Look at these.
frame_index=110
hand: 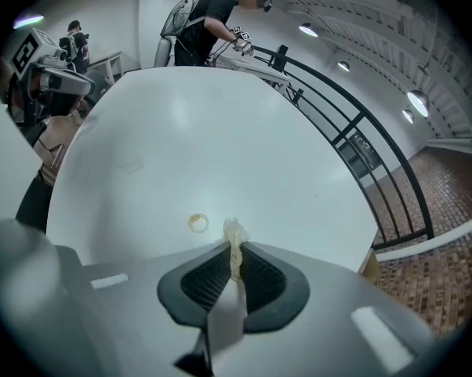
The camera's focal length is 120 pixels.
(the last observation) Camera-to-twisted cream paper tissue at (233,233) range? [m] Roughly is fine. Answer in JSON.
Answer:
{"estimate_m": 0.12}
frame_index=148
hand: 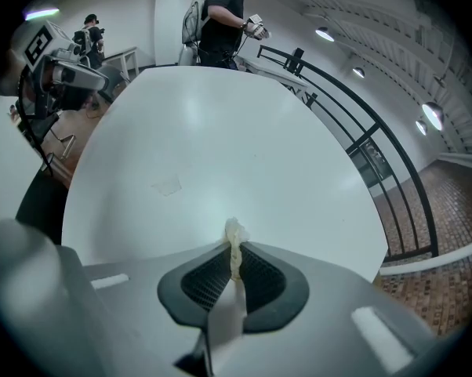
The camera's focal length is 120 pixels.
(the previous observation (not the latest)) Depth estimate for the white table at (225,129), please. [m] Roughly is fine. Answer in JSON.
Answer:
{"estimate_m": 0.18}
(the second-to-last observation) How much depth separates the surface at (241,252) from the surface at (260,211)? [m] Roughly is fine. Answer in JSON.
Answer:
{"estimate_m": 0.02}
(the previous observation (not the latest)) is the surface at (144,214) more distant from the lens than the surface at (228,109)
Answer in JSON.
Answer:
{"estimate": false}
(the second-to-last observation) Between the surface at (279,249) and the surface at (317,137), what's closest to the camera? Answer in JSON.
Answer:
{"estimate": "surface at (279,249)"}
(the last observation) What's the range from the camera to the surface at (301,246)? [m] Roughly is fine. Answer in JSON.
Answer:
{"estimate_m": 0.11}
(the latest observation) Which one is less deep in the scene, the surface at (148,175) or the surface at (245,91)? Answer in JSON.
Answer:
{"estimate": "surface at (148,175)"}
